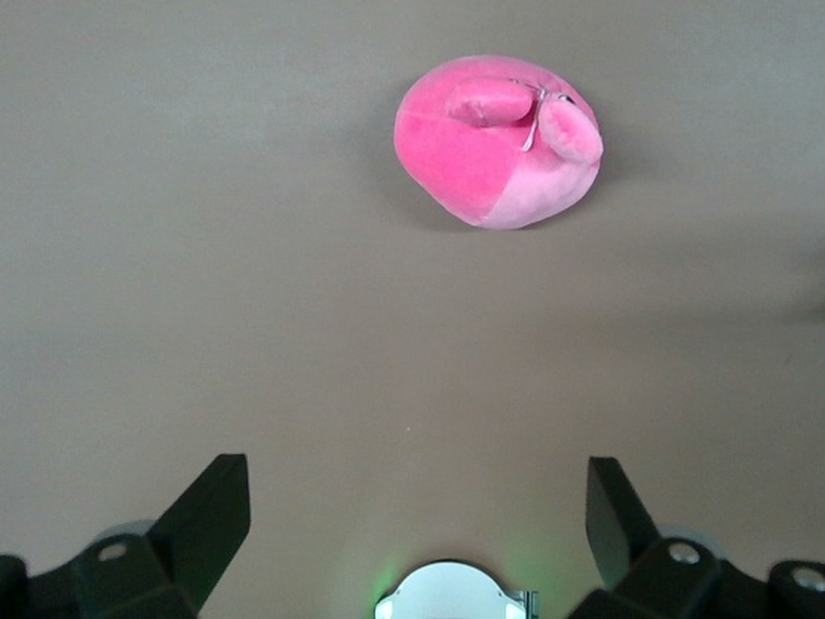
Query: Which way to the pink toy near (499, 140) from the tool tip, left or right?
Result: Right
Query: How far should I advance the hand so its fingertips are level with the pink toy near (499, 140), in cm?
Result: Approx. 30.3 cm
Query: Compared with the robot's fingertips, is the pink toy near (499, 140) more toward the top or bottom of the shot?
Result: Top
